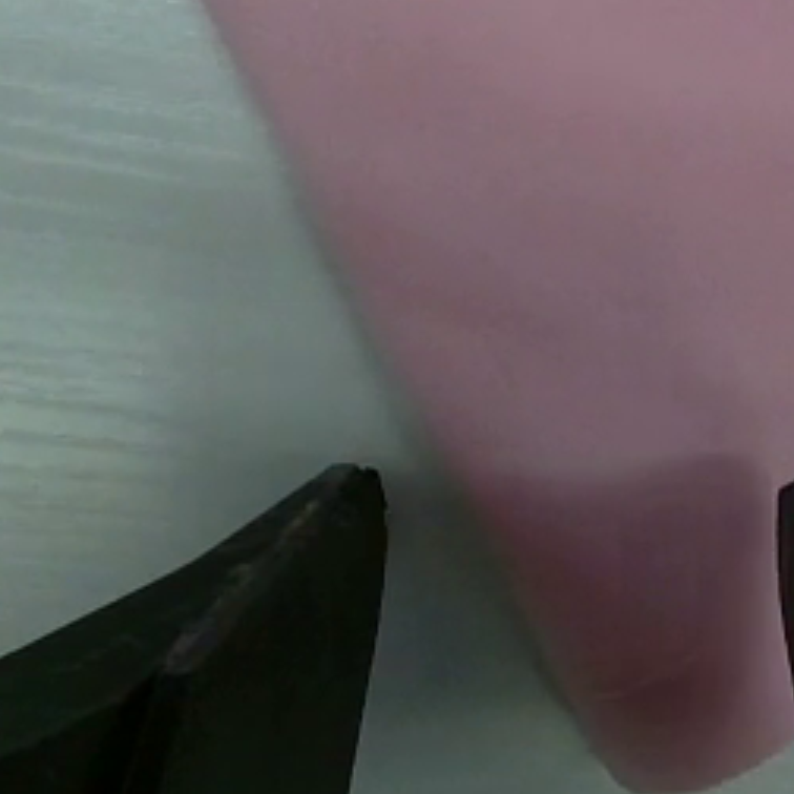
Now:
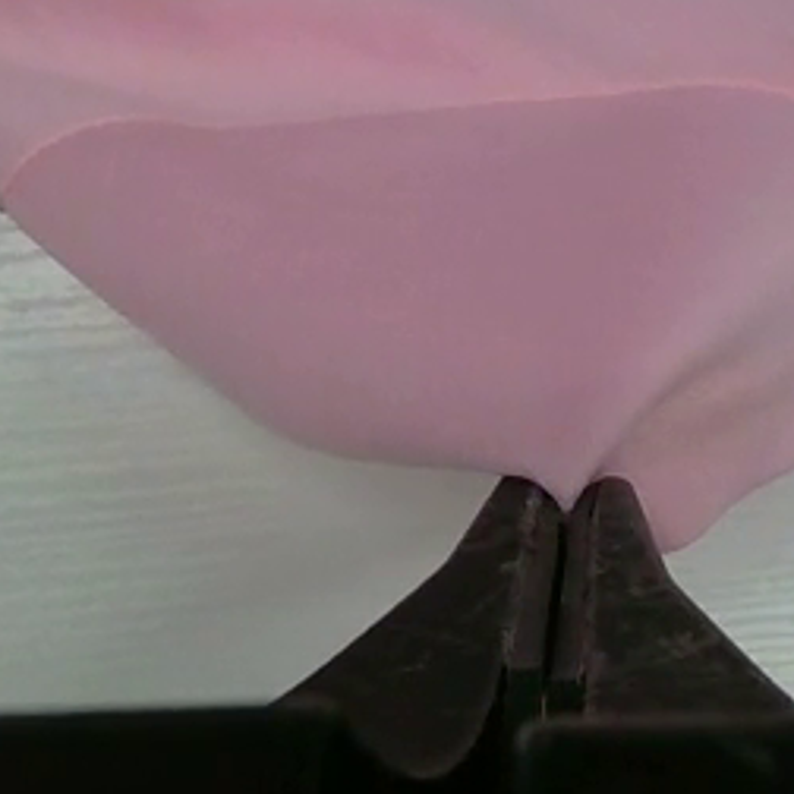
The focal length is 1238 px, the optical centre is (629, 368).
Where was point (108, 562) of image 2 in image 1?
[124, 417]
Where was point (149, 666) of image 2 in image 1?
hidden
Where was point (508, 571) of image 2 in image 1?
on the gripper
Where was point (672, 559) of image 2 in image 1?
out of view
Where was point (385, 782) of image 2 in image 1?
on the gripper
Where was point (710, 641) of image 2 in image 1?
on the gripper
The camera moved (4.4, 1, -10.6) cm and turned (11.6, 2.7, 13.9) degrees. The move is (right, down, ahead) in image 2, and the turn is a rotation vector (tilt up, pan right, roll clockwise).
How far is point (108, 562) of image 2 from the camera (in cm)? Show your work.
Match in image 1: (124, 417)
Lens distortion: small
With the camera's turn undone = (124, 417) rotated by (-11.6, -2.7, -13.9) degrees = (93, 812)
Shift in y = 812 − 562 = 250 px
Pixels from centre = 812 − 368 = 444 px
Depth = (focal length × move down − pixels from centre × move ahead) / shift = (1238 × 1 − 444 × (-10.6)) / 250 = (1238 − (-4706.4)) / 250 = 5944.4 / 250 = 23.8 cm
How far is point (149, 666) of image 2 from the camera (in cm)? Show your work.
Match in image 1: hidden, so can't triangulate
Depth ≈ 23.9 cm
